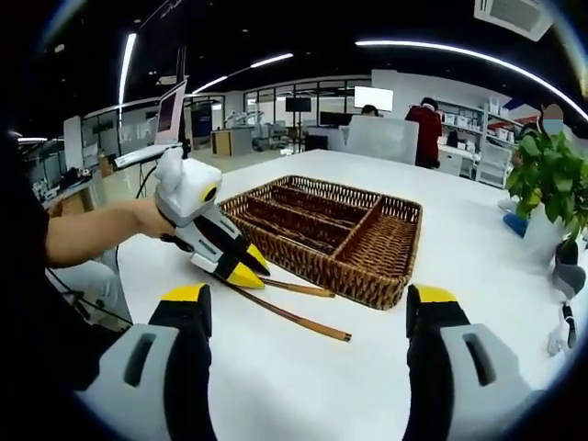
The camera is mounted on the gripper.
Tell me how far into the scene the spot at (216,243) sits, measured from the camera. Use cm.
23.8

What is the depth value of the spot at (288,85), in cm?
491.8

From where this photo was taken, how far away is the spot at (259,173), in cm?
74.8

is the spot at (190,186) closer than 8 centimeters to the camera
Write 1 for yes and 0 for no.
0

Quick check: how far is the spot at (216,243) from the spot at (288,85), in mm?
5897

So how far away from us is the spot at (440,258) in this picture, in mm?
289

